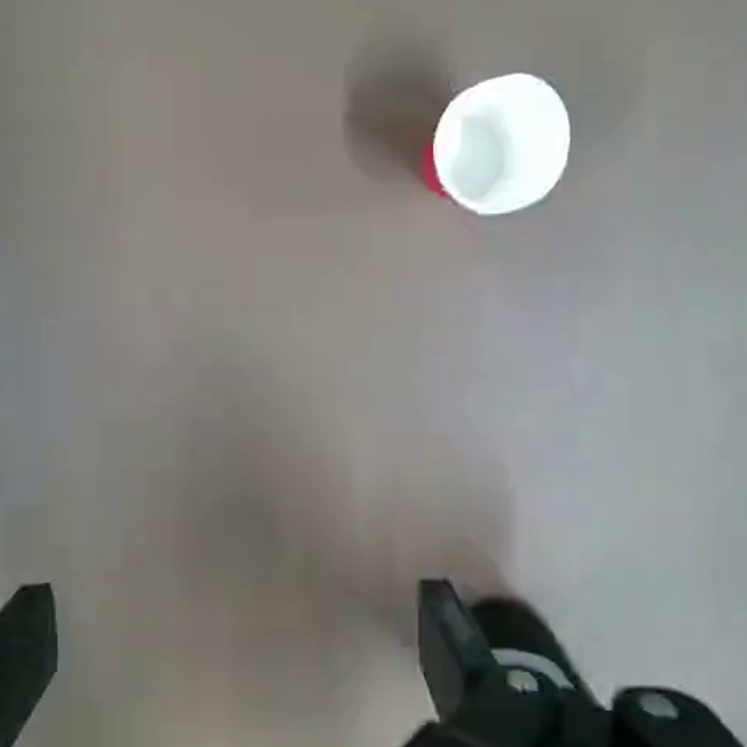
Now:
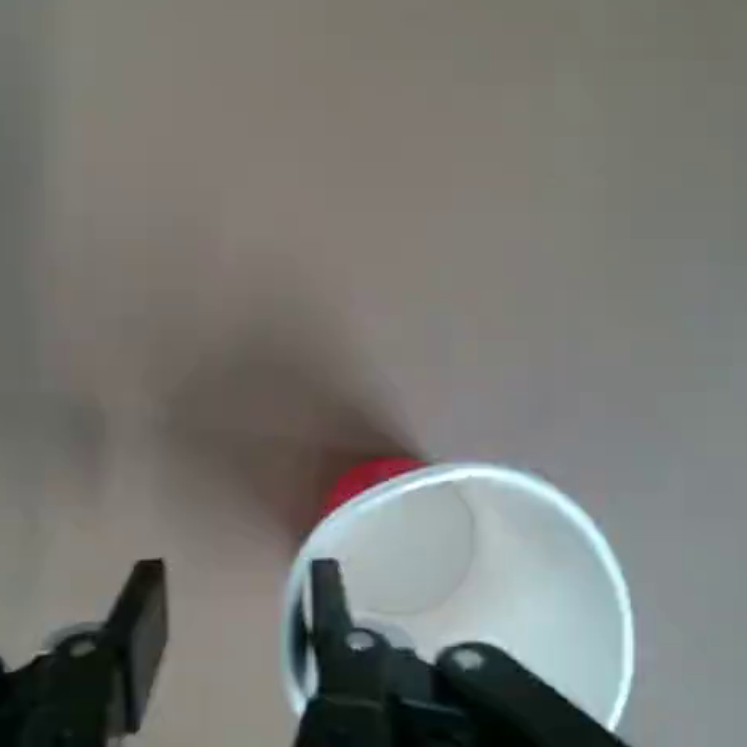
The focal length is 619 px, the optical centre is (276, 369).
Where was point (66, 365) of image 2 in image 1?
[290, 91]
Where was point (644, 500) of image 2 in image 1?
[597, 126]
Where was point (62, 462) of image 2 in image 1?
[295, 141]
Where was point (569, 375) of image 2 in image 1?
[552, 60]
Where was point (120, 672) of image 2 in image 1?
on the gripper
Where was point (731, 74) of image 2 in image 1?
out of view
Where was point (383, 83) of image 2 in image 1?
out of view
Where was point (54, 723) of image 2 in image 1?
on the gripper
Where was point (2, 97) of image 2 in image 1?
out of view
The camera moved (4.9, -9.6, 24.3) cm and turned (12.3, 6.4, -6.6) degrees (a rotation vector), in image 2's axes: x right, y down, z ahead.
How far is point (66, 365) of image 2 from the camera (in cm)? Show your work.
In image 1: (290, 91)
Lens distortion: small
With the camera's turn undone = (290, 91) rotated by (-12.3, -6.4, 6.6) degrees = (244, 238)
Disparity in x = 244 − 66 = 178 px
Pixels from centre = 244 − 276 = -32 px
Depth = (focal length × move right − pixels from centre × move ahead) / disparity = (619 × 4.9 − (-32) × 24.3) / 178 = (3033.1 − (-777.6)) / 178 = 3810.7 / 178 = 21.4 cm
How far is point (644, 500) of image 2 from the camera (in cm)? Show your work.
In image 1: (597, 126)
Lens distortion: small
With the camera's turn undone = (597, 126) rotated by (-12.3, -6.4, 6.6) degrees = (516, 307)
Disparity in y = 307 − 500 = -193 px
Pixels from centre = 307 − 369 = -62 px
Depth = (focal length × move down − pixels from centre × move ahead) / disparity = (619 × (-9.6) − (-62) × 24.3) / (-193) = (-5942.4 − (-1506.6)) / (-193) = -4435.8 / (-193) = 23.0 cm
